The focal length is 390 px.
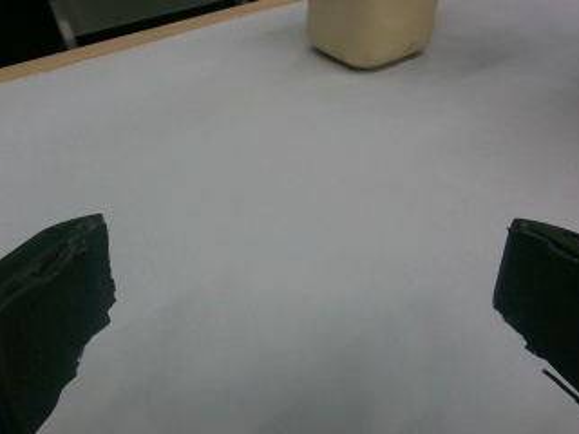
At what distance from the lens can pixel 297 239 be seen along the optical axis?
0.610 feet

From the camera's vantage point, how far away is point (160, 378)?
0.454 feet

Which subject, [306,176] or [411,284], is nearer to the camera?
[411,284]

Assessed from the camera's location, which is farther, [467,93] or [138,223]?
[467,93]

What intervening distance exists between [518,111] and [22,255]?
0.288 meters

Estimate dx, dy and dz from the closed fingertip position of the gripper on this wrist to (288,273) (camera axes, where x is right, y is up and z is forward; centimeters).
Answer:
(-0.3, -1.7, 5.8)

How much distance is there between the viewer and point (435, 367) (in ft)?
0.465

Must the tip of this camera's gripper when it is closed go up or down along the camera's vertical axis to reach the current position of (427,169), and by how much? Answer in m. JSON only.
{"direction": "up", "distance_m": 0.034}

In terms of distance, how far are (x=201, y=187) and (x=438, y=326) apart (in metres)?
0.135

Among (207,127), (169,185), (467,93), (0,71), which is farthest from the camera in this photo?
(0,71)

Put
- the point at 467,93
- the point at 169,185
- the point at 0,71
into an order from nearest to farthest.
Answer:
the point at 169,185 → the point at 467,93 → the point at 0,71

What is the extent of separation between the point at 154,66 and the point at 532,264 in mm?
330

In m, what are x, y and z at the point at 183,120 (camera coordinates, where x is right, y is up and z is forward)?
(-0.073, 0.066, 0.265)

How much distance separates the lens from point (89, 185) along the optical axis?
0.711ft

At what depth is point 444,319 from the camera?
155mm

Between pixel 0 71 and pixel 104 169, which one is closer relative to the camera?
pixel 104 169

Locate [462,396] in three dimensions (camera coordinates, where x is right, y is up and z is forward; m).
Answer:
(0.058, -0.060, 0.134)

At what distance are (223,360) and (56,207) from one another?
5.18 inches

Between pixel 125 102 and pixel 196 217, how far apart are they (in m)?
0.146

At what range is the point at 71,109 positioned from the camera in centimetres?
28.1

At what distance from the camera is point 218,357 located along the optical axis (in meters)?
0.144

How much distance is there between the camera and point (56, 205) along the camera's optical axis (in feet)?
0.672

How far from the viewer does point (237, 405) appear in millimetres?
132

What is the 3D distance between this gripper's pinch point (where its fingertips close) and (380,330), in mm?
61

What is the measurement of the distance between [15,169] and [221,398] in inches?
7.72

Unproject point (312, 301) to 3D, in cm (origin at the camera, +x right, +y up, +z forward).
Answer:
(0.9, -3.4, 16.2)

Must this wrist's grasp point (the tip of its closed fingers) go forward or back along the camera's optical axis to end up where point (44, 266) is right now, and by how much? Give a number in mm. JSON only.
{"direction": "back", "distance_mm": 49}
